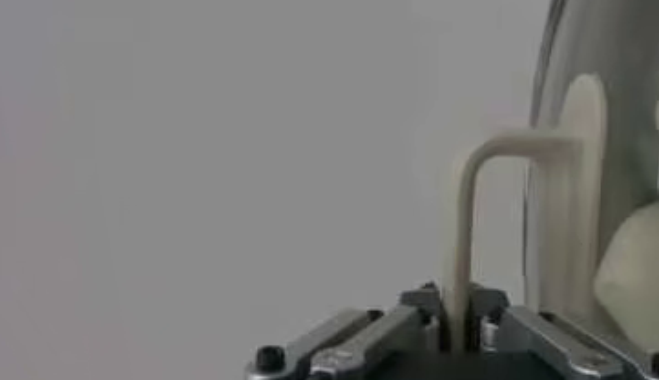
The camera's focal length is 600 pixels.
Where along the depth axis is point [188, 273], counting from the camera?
21.3in
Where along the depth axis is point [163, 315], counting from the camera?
21.4in
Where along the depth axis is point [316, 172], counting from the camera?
20.7in
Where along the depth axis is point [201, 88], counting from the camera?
20.9in
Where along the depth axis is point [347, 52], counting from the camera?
20.4in
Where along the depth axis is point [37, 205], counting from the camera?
21.7in
